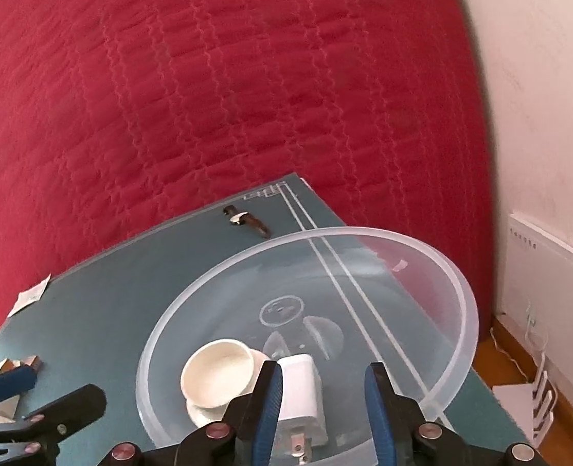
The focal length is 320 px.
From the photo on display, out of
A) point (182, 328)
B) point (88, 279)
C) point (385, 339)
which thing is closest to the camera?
point (385, 339)

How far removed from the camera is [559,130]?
440mm

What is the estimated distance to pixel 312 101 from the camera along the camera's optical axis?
61.3 centimetres

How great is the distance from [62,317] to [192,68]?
0.513 m

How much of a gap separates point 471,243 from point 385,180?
326 mm

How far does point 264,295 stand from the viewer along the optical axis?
0.915 ft

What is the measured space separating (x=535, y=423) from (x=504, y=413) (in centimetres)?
79.7

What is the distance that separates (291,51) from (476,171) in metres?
0.521

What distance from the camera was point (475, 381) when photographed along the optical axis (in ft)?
0.463

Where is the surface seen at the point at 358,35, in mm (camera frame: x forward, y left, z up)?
(567, -134, 427)

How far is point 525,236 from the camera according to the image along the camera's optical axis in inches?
24.88

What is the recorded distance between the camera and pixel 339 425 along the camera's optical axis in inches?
5.84

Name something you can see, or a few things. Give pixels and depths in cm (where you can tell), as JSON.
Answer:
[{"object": "white plug adapter", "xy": [302, 397], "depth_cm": 13.8}, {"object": "matching saucer", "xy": [202, 412], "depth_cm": 15.5}, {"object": "cream-coloured cup", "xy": [217, 371], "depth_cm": 17.9}, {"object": "clear plastic bowl", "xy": [454, 289]}, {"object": "red quilted cloth", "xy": [217, 119], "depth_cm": 60.9}]

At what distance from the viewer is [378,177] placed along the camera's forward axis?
67.2cm

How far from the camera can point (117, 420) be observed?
0.627 feet

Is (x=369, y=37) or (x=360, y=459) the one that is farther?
(x=369, y=37)

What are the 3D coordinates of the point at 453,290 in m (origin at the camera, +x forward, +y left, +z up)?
(0.174, -0.103, -0.033)

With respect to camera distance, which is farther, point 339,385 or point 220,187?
point 220,187
